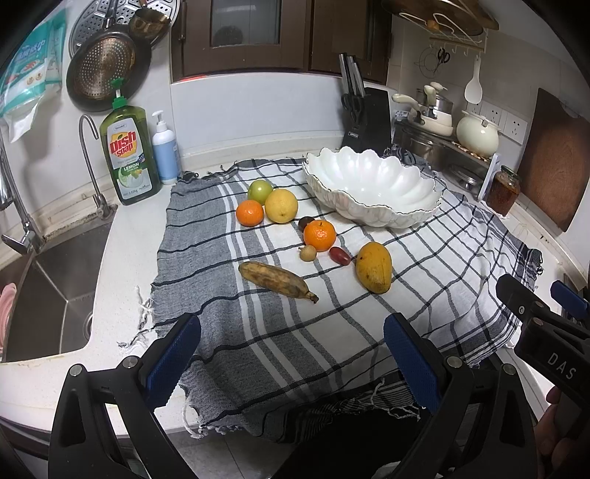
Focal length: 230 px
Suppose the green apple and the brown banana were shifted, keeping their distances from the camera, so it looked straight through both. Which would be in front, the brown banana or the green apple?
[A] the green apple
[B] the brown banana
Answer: [B]
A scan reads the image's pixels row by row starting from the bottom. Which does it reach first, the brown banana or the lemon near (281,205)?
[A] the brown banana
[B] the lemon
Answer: [A]
